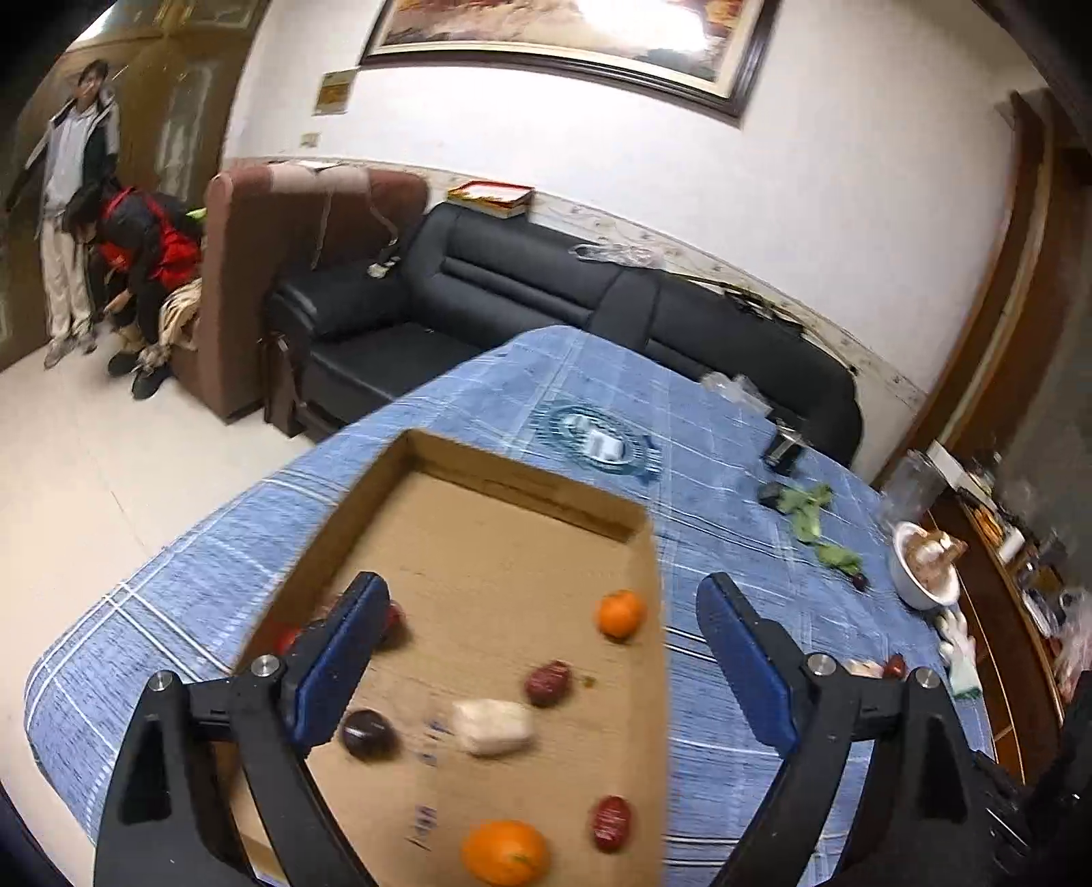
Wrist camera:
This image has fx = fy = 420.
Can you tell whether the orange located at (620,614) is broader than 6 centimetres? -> No.
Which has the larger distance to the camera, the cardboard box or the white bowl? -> The white bowl.
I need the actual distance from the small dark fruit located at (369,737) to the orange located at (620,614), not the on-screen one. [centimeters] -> Approximately 17 centimetres.
